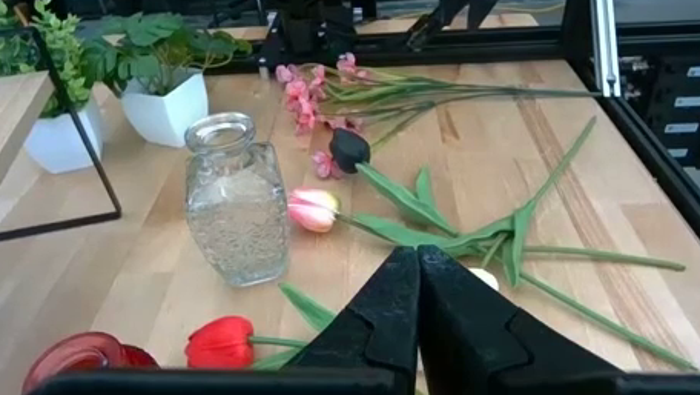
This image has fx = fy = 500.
What depth would a depth sensor at the camera report for the spot at <387, 100> (inches)? Answer in JSON.
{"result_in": 23.5}

Is the spot at <227, 99> further away from the camera than the spot at <647, 134>? Answer in JSON.
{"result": true}

Distance, the spot at <590, 28> to the spot at <647, 134> (inches)? Answer in JSON.
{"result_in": 7.3}

Looking at this photo, what's the depth of the spot at <590, 28> (inches)? Answer in JSON.
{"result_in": 24.5}

Distance of the spot at <433, 60> relative to the spot at <227, 99> (inches)? Answer in JSON.
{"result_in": 11.0}

The spot at <433, 60>: how much farther than the spot at <33, 295> (inches)? Answer in JSON.
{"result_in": 10.8}

What depth would a depth sensor at the camera report for the spot at <326, 106> (inches)? Answer in JSON.
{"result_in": 23.6}

